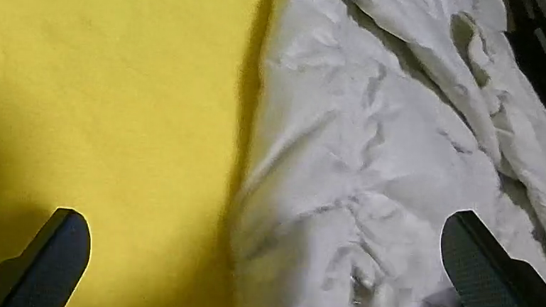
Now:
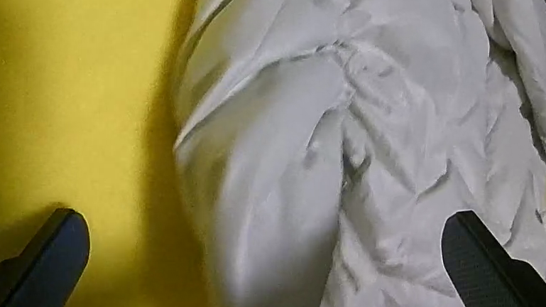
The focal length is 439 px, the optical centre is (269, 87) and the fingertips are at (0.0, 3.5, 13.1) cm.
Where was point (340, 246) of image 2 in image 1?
out of view
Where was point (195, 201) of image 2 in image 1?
out of view
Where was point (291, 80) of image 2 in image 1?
[315, 227]
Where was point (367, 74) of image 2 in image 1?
[373, 219]
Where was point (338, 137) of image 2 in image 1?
[349, 267]
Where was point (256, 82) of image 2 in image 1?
[290, 229]
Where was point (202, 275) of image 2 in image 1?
out of view
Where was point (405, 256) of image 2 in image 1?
out of view
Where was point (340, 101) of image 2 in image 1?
[350, 241]
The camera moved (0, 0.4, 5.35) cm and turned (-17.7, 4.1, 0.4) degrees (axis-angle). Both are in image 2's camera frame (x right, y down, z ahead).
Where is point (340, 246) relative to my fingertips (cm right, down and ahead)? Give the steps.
Same point in image 1: out of view, so can't triangulate
Estimated depth: about 14.5 cm
Right of the camera: about 2.5 cm
Down from the camera: about 5.5 cm
Offset = (right, down, depth) - fingertips = (2.5, 5.5, 14.5) - (0.0, 3.5, 13.1) = (2.5, 2.0, 1.4) cm
Would the fingertips close on that exact spot? no
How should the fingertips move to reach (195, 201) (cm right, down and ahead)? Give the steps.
Same point in image 1: out of view, so can't triangulate
Estimated depth: about 12.2 cm
Right of the camera = (x - centre x) * depth / focal length = (195 - 269) * 12.2 / 439 = -2.1 cm
Down from the camera = (y - centre y) * depth / focal length = (201 - 87) * 12.2 / 439 = 3.2 cm
Offset = (right, down, depth) - fingertips = (-2.1, 3.2, 12.2) - (0.0, 3.5, 13.1) = (-2.1, -0.3, -0.9) cm
Would the fingertips close on that exact spot? maybe
